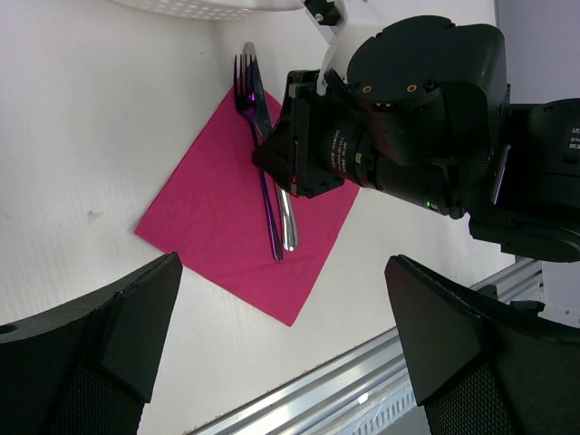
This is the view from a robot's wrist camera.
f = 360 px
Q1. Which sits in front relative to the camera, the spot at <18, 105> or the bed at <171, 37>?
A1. Bed not found.

Q2. Given the spot at <61, 418> and the fork at <269, 204>, return the one closer to the camera.
A2. The spot at <61, 418>.

Q3. How far is the napkin at <217, 217> from me, looking through this camera?
A3. 0.351 meters.

